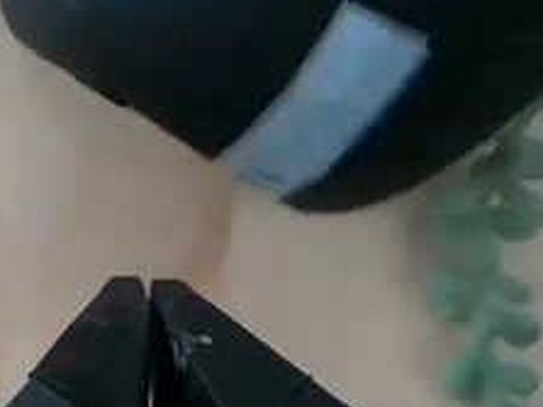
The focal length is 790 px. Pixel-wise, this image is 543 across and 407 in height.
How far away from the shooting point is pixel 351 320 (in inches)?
7.29

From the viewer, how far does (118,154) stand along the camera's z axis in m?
0.174

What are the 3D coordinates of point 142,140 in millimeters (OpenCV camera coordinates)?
(-29, -14, 175)

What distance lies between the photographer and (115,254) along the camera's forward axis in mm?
174

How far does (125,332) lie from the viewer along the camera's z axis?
0.278ft

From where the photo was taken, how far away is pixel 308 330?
18.3 centimetres

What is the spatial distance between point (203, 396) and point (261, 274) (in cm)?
10.4

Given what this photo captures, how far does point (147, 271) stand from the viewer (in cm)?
17.5

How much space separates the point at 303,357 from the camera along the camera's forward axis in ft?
0.600

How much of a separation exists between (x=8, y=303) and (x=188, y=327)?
9.5 cm

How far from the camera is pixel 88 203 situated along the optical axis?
0.567 feet

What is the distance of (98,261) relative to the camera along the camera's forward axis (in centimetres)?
17.3

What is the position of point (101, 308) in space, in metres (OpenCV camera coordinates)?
(-0.020, 0.012, 0.092)

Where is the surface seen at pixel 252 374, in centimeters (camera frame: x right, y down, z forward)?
(-0.2, 1.6, 7.8)

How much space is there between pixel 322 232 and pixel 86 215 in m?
0.053
